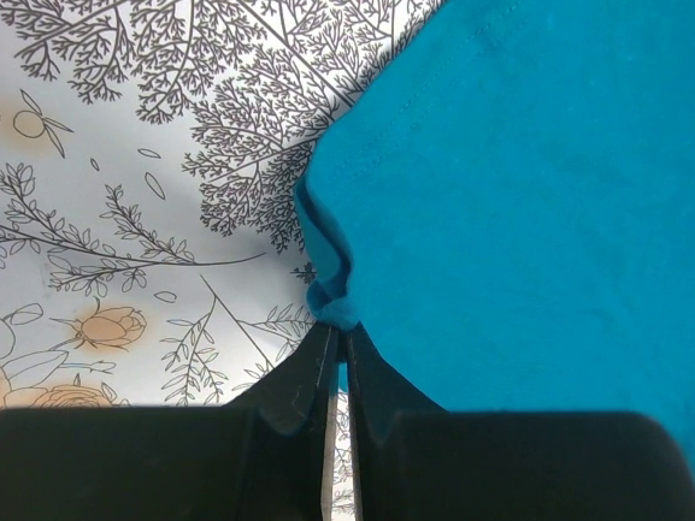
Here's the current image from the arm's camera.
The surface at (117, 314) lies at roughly 15.2 centimetres from the camera.
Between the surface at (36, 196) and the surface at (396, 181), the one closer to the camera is the surface at (36, 196).
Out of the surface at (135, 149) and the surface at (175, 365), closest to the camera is the surface at (135, 149).
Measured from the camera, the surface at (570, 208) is 20.0 centimetres away.
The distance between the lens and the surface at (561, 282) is 22.5 centimetres.
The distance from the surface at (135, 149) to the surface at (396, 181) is 8.3 centimetres.
